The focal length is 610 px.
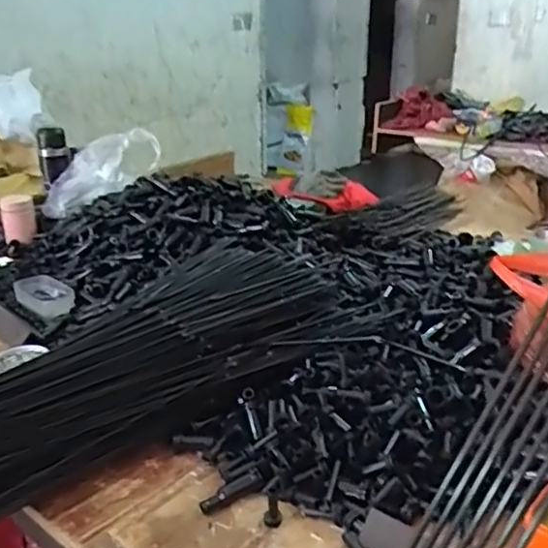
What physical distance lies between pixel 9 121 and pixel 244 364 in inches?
77.34

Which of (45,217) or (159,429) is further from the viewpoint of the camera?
(45,217)

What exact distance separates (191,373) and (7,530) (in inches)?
9.97

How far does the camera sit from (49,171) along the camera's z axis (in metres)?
1.409

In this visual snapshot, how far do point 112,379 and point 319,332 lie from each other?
26.6cm

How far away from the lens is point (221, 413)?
70.2cm

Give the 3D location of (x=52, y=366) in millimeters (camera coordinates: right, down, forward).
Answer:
(-244, 102, 673)

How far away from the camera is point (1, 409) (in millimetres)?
622

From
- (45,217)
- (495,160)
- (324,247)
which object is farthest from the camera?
(495,160)

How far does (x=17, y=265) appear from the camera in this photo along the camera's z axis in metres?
1.148

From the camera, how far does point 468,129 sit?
2.424 m

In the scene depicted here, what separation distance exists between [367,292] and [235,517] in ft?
1.384

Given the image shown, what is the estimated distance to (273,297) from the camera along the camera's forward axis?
81.7 cm

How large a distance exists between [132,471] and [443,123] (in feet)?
7.248

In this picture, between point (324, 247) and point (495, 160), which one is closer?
point (324, 247)

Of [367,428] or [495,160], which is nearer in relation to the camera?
[367,428]

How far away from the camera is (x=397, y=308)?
0.874 meters

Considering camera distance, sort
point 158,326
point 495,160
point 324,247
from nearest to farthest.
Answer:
point 158,326, point 324,247, point 495,160

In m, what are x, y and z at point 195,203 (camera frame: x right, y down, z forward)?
(-0.143, -0.127, 1.107)

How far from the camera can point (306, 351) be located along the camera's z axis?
0.760 meters

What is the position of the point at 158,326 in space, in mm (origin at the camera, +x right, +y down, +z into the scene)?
(-141, 64, 746)

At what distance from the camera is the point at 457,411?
0.657 meters

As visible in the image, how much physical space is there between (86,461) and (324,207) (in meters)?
0.940
